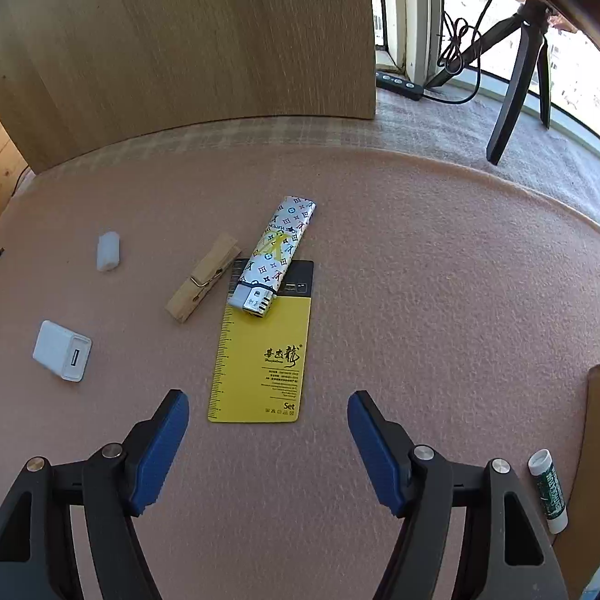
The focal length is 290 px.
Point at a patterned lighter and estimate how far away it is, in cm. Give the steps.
Pixel: (276, 251)
Opposite edges: (256, 246), (291, 262)
Span in the image = sqrt((291 - 256)**2 + (262 - 246)**2) = 38 px
True span ~ 2.3 cm
Depth = focal length * true span / span in the image = 290 * 2.3 / 38 = 17.6 cm
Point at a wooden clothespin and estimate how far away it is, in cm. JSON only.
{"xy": [203, 284], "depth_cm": 16.6}
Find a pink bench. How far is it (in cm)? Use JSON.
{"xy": [426, 286], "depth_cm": 14.5}
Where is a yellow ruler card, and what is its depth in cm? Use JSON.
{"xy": [261, 364], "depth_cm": 15.3}
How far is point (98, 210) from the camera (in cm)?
23.5
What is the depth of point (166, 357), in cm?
16.8
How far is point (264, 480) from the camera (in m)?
0.134
